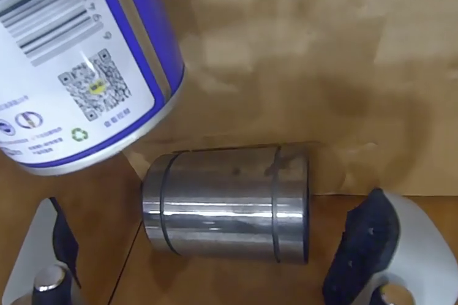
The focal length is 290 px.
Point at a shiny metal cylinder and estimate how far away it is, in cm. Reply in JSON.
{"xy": [225, 218], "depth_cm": 12.5}
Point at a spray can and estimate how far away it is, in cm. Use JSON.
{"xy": [5, 9], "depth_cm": 5.1}
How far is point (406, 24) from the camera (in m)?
0.09
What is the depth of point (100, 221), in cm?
14.8
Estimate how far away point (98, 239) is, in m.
0.15
